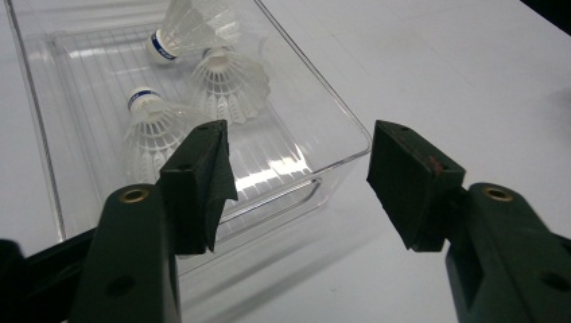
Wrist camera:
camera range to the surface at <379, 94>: 31 centimeters
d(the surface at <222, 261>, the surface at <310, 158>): 11 centimeters
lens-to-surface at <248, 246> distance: 20 centimeters
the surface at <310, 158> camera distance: 25 centimeters
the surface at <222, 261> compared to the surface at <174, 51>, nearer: the surface at <222, 261>
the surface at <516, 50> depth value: 41 centimeters
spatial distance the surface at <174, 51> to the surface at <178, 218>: 21 centimeters
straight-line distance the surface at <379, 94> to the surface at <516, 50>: 27 centimeters
